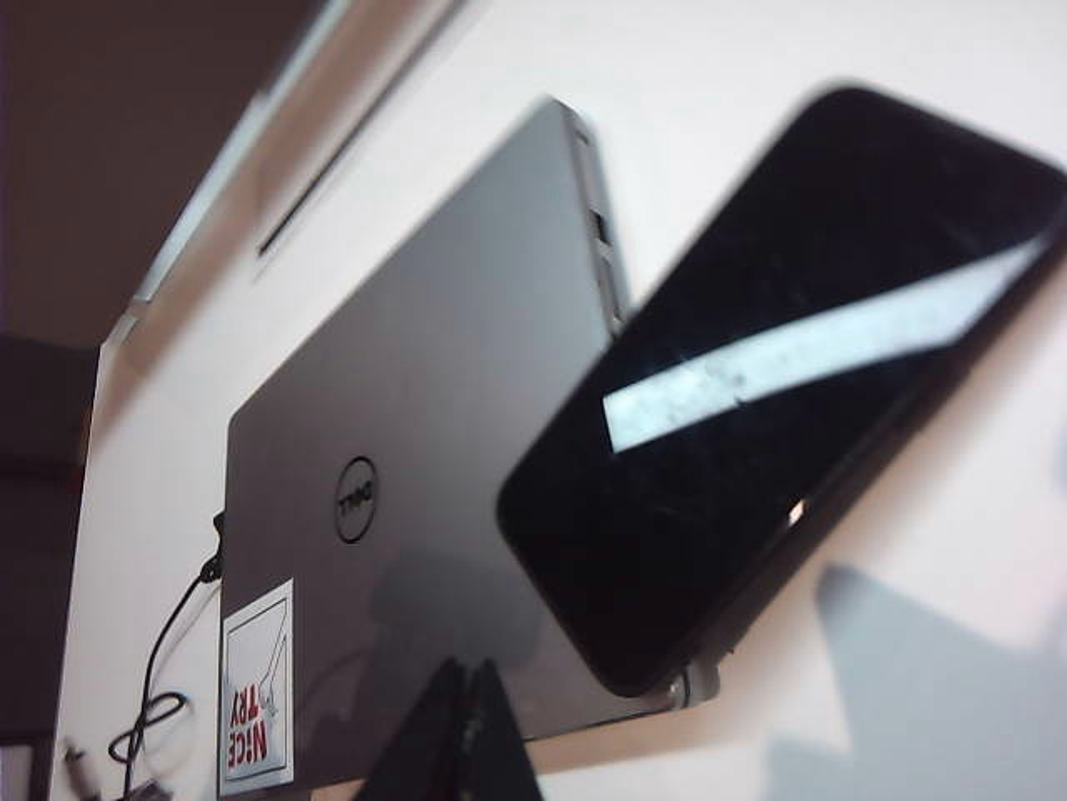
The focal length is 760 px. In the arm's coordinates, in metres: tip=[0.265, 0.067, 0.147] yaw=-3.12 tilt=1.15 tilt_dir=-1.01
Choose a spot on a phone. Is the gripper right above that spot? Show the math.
Phone: at (767, 384)
Where the gripper would land: (922, 697)
Offset right in the image ≈ -0.017 m
Offset up in the image ≈ 0.073 m
Image right, in the arm's axes = (cos(yaw), sin(yaw)) = (cos(-3.12), sin(-3.12)) = (-1.000, -0.022)
Image up, in the arm's axes = (-sin(yaw), cos(yaw)) = (0.022, -1.000)
Move = offset right · image right + offset up · image up = -0.017 · (-1.000, -0.022) + 0.073 · (0.022, -1.000) = (0.019, -0.073) m
Goal = tip + move = (0.265, 0.067) + (0.019, -0.073) = (0.284, -0.006) m
Distance to move = √(0.019² + (-0.073)²) = 0.075 m
Lined up (within 0.02 m)? 0.075 ≥ 0.02, so no
